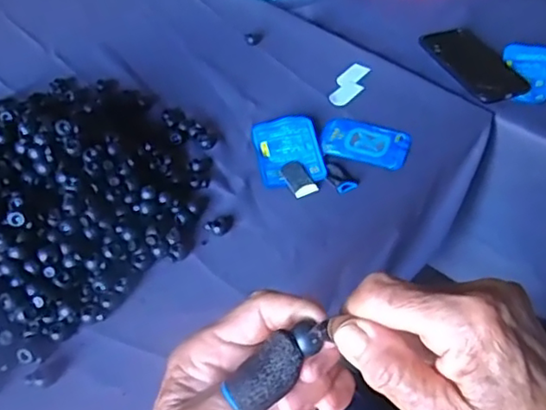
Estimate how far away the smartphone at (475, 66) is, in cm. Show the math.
Edges: (419, 39), (530, 88)
Real span parallel to the image plane ≈ 15.7 cm
Span in pixels = √((530 − 419)² + (88 − 39)²) = 121 px
Focal length ≈ 610 px
Depth = focal length × real span / span in pixels = 610 × 15.7 / 121 = 79.1 cm
